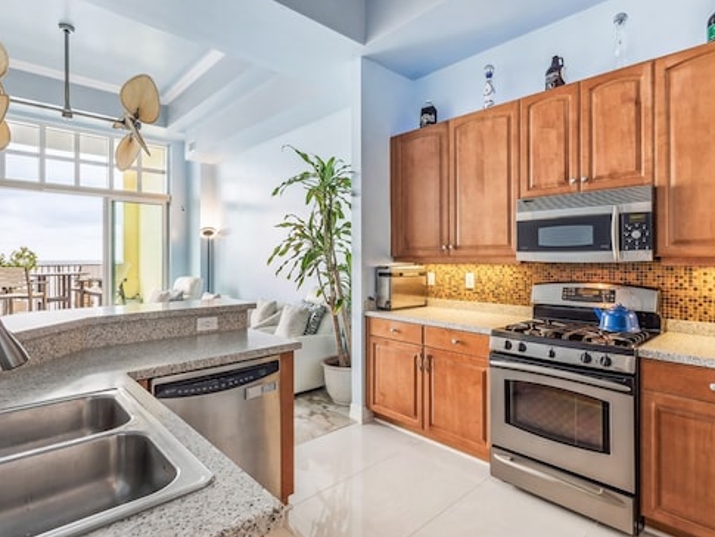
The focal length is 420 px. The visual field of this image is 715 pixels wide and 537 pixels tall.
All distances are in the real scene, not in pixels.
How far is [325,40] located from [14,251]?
594cm

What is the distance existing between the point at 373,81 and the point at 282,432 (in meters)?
2.71

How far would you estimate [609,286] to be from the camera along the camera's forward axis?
2.51 m

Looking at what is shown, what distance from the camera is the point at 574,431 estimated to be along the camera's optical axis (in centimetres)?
216

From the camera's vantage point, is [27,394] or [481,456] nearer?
[27,394]

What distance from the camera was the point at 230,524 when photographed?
28.5 inches

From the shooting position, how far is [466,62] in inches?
131

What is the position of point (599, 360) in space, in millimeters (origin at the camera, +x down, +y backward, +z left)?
(445, -2021, -1176)

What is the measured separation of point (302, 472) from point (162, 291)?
478cm

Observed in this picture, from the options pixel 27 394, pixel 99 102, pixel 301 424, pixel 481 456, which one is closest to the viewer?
pixel 27 394

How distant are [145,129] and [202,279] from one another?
2.47m

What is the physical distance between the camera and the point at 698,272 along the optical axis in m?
2.24

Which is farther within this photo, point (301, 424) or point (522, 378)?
point (301, 424)

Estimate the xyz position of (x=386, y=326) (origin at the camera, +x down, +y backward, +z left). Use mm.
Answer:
(439, -3231, -231)

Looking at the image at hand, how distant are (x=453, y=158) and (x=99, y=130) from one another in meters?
5.92

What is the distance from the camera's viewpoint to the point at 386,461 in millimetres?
2786

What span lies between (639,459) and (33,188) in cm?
732

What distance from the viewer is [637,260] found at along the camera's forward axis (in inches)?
85.0

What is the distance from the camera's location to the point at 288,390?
2142 mm

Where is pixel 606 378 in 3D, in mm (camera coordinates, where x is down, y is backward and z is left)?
(526, -2006, -1201)

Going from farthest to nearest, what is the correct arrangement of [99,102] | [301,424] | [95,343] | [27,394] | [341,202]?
1. [99,102]
2. [341,202]
3. [301,424]
4. [95,343]
5. [27,394]

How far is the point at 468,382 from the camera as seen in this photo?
2.69m

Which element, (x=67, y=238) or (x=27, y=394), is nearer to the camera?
(x=27, y=394)
